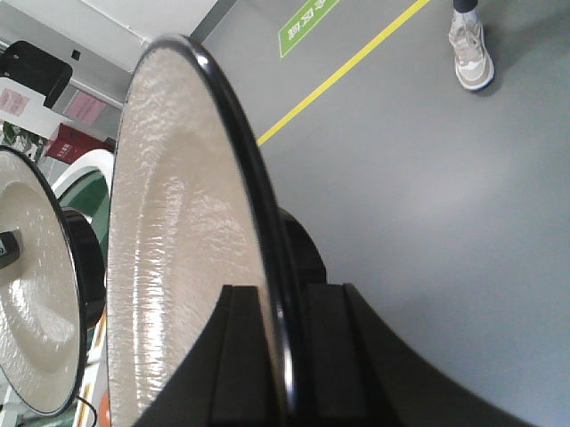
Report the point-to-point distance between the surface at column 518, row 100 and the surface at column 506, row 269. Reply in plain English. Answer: Looks like 47.0 cm.
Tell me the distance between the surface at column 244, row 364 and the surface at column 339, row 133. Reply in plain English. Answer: Around 172.3 cm.
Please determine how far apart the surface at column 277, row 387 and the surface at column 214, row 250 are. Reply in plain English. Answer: My estimate is 9.7 cm.
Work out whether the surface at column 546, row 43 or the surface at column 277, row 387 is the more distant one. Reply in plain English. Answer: The surface at column 546, row 43, I'd say.
